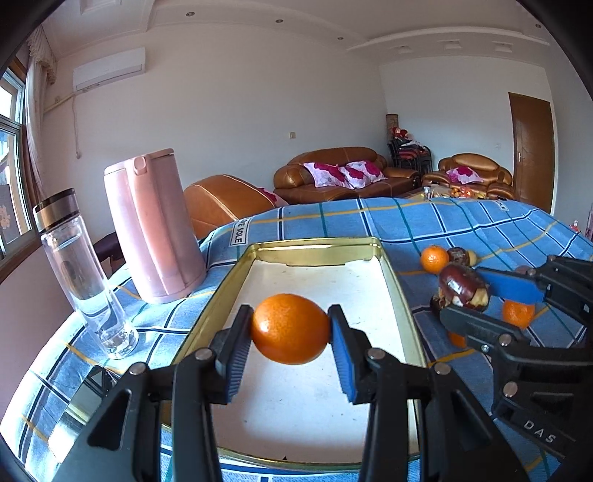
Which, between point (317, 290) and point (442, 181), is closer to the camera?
point (317, 290)

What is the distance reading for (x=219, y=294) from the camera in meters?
0.248

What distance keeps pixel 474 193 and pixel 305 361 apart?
7.751 ft

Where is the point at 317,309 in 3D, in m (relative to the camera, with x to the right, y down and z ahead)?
(0.013, 0.028, 0.109)

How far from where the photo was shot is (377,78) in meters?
3.232

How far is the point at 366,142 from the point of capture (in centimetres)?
348.5

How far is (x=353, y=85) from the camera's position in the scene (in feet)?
9.765

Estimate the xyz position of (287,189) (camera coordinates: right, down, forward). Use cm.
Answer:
(-3.5, -73.9, 254.1)

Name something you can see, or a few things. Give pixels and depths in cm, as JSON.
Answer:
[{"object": "round orange mandarin", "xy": [291, 328], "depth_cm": 9.7}, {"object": "gold-rimmed rectangular metal tray", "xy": [237, 271], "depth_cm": 30.0}]

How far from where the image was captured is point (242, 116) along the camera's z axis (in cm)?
223.9

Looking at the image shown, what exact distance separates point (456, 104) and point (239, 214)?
4210mm

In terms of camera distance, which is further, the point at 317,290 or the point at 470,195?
the point at 470,195

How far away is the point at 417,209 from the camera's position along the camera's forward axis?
38.7 centimetres

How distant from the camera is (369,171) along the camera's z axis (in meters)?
2.743

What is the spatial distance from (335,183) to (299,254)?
219.5 cm

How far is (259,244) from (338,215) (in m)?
0.162

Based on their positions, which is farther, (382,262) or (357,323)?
(382,262)

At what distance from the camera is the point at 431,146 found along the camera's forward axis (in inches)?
127.71
